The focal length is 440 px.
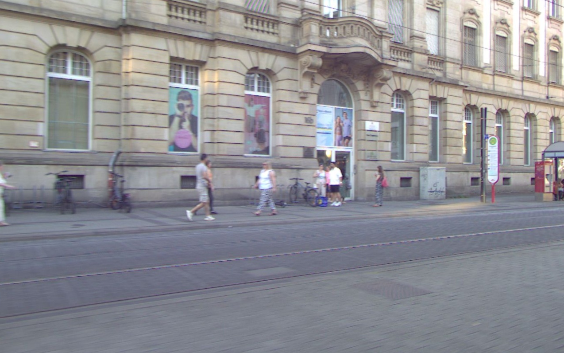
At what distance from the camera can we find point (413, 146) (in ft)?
76.9

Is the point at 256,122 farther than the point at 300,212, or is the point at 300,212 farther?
the point at 256,122

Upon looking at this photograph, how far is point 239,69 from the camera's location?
57.1ft

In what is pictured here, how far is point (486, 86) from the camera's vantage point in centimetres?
2838

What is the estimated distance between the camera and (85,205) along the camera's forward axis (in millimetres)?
14286

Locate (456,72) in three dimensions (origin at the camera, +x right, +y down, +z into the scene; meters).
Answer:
(10.16, -5.87, 26.15)

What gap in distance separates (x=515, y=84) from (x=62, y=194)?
29.6m

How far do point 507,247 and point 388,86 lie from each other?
15736mm

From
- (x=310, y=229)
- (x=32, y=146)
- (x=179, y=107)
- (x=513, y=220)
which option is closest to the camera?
(x=310, y=229)

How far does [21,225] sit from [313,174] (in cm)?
1217

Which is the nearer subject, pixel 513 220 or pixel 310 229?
pixel 310 229

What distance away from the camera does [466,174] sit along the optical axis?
88.6 feet

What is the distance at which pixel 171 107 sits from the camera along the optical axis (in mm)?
16592

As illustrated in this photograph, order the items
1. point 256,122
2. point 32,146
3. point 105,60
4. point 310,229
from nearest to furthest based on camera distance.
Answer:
point 310,229, point 32,146, point 105,60, point 256,122

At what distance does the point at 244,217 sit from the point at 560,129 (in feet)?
104

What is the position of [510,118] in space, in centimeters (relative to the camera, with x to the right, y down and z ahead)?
(1525, -378, 3040)

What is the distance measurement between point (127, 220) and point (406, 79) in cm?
1718

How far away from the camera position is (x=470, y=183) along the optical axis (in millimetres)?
27413

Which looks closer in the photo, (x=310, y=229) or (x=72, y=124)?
(x=310, y=229)

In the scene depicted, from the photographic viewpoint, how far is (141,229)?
9.63m

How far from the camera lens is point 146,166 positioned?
15.3 m

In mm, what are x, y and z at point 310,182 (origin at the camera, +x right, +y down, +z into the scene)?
(1214, 234, 19208)

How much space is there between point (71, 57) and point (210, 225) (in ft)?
29.7
